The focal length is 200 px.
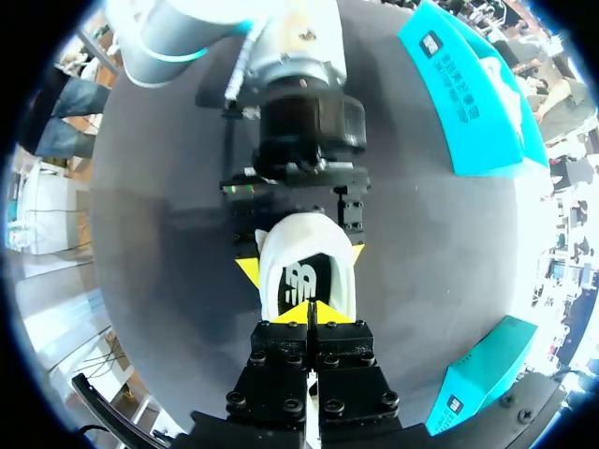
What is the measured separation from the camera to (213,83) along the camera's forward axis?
20.2cm

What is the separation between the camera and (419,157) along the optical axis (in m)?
0.253

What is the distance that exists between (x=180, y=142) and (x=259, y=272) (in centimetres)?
20.7

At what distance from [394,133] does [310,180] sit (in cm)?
18.1

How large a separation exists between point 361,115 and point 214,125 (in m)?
0.202

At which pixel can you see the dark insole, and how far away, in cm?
[301, 279], 18.5 cm

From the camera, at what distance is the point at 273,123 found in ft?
0.297

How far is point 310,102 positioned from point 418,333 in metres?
0.347

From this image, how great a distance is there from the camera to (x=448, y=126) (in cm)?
24.5

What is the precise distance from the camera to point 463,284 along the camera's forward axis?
0.910ft

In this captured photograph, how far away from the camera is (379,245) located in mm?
244

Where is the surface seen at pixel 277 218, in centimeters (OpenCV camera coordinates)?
(-4.0, -1.3, 21.9)

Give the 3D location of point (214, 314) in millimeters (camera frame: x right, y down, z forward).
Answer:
(-125, 108, 212)

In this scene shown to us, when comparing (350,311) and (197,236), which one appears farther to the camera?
(197,236)

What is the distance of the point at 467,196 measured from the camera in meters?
0.273

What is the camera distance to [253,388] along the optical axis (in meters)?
0.050

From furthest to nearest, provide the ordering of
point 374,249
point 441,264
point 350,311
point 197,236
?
point 441,264, point 374,249, point 197,236, point 350,311

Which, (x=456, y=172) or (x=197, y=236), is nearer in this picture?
(x=197, y=236)
